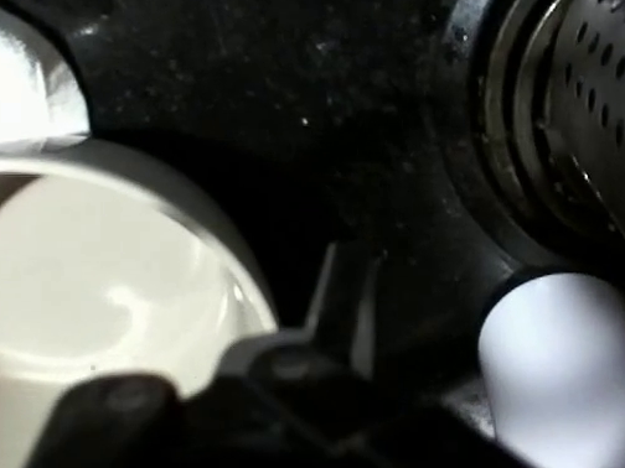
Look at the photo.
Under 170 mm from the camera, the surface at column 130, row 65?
no

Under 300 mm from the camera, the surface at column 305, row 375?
yes

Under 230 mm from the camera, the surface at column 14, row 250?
no

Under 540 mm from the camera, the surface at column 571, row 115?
yes

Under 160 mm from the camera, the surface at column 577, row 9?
no

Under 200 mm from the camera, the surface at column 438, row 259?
no

